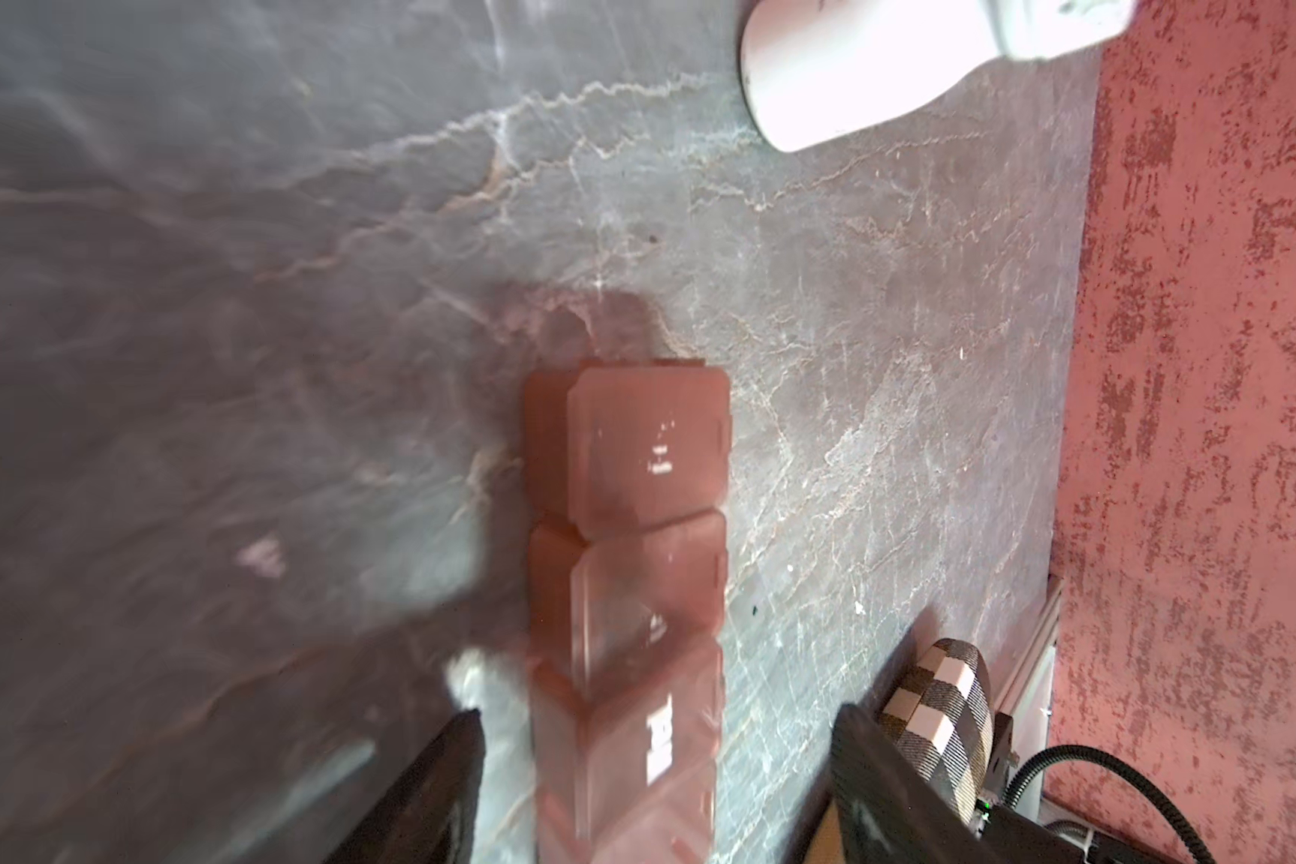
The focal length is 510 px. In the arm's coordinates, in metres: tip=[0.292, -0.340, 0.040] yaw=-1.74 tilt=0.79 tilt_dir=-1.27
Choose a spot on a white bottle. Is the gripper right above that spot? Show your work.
White bottle: pixel (845, 64)
Where the gripper would land: (630, 722)
Gap right in the image ≈ 0.055 m
Gap up in the image ≈ 0.127 m
Image right, in the arm's axes = (cos(yaw), sin(yaw)) = (cos(-1.74), sin(-1.74)) = (-0.168, -0.986)
Image up, in the arm's axes = (-sin(yaw), cos(yaw)) = (0.986, -0.168)
Move = gap right * image right + gap up * image up = 0.055 * (-0.168, -0.986) + 0.127 * (0.986, -0.168) = (0.116, -0.076) m
Target = tip + move = (0.292, -0.340) + (0.116, -0.076) = (0.408, -0.416) m
Distance to move = sqrt(0.116^2 + (-0.076)^2) = 0.139 m
Lined up (within 0.02 m)? 0.139 >= 0.02, so no
